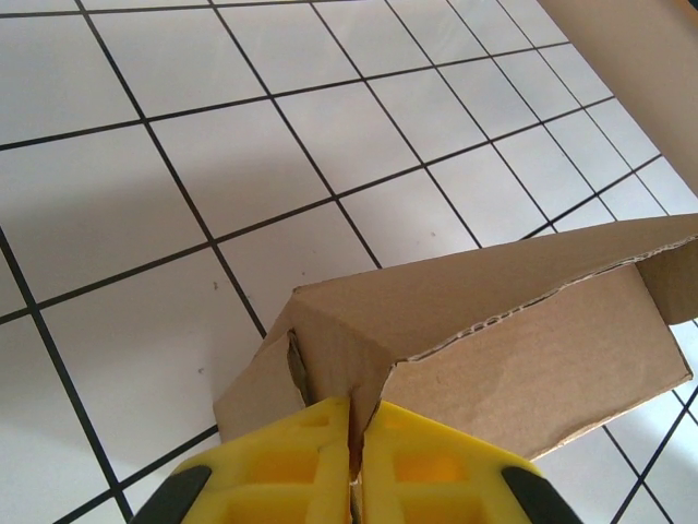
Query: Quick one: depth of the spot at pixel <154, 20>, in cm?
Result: 33.0
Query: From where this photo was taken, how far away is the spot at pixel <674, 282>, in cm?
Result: 16.3
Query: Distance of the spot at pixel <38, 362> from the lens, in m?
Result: 0.212
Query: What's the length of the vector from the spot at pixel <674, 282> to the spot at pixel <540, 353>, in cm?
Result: 6.1
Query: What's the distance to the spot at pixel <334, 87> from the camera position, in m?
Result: 0.376
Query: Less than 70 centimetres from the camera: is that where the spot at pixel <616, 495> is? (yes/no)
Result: Yes
